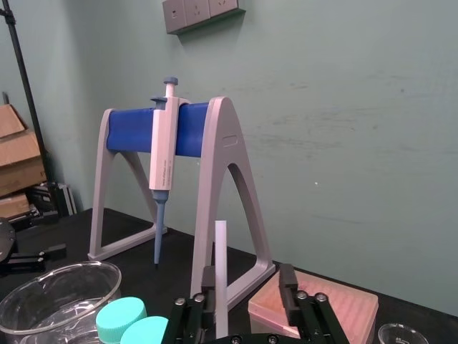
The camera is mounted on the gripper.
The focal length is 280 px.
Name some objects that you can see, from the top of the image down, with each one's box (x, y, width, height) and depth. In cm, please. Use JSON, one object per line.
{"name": "pipette", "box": [150, 77, 32, 191], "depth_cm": 35.7}
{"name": "pipette stand", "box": [89, 97, 186, 213], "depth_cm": 32.3}
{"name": "cardboard box", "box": [0, 105, 46, 91], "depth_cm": 154.7}
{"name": "cardboard box", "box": [0, 194, 29, 24], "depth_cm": 148.3}
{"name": "small clear glass container", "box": [0, 262, 122, 82], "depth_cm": 27.7}
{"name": "pink pipette tip box", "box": [248, 271, 130, 73], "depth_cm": 28.6}
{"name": "teal bottle cap", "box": [96, 297, 51, 47], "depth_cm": 19.7}

